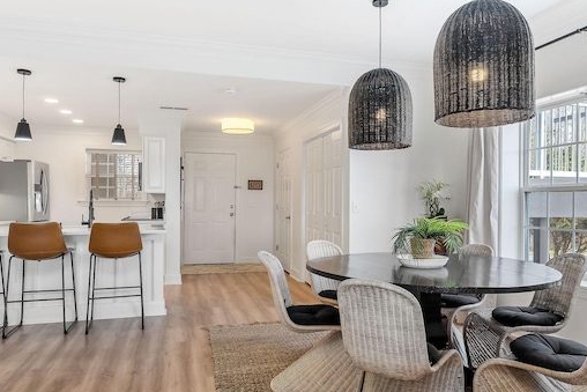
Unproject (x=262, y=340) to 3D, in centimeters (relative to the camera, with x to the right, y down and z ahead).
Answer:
(-24, 113, 350)

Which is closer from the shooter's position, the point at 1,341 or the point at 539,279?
the point at 539,279

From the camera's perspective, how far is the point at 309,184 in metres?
6.01

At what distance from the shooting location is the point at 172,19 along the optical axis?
359cm

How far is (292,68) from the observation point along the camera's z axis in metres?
4.38

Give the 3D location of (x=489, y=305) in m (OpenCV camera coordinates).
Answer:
(1.77, 0.99, 3.98)

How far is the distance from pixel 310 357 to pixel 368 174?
7.58ft

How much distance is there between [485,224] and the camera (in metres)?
3.85

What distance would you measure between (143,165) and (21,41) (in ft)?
7.54

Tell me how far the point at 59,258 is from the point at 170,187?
6.64 feet

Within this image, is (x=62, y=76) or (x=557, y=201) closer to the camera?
(x=557, y=201)

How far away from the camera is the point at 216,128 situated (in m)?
7.19

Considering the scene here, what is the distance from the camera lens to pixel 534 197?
3.75 meters

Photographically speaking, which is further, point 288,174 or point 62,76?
point 288,174

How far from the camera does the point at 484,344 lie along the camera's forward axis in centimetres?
280

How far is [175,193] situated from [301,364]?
12.4 ft

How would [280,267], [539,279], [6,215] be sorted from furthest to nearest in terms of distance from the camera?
[6,215] → [280,267] → [539,279]

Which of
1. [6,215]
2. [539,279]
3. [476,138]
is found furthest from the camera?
[6,215]

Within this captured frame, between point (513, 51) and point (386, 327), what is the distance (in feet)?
3.94

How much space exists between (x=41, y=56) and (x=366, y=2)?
270 cm

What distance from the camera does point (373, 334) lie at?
1.79m

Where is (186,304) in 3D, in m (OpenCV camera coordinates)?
(-1.14, 1.16, 4.81)

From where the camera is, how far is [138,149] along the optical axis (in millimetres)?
7562
